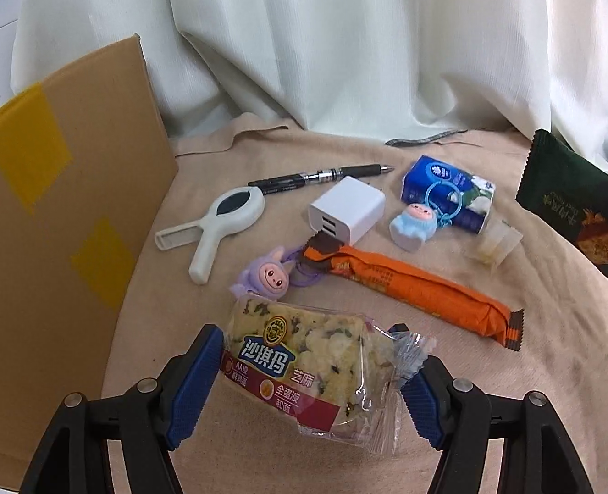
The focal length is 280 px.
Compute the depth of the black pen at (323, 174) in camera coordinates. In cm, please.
About 23.8 cm
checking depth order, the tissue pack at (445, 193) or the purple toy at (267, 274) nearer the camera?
The purple toy
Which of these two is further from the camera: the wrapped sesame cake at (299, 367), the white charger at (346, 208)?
The white charger
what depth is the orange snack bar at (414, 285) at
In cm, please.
About 15.2 cm
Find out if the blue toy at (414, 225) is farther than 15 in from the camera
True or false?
False
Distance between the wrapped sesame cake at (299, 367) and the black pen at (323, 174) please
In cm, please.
About 18.6 cm
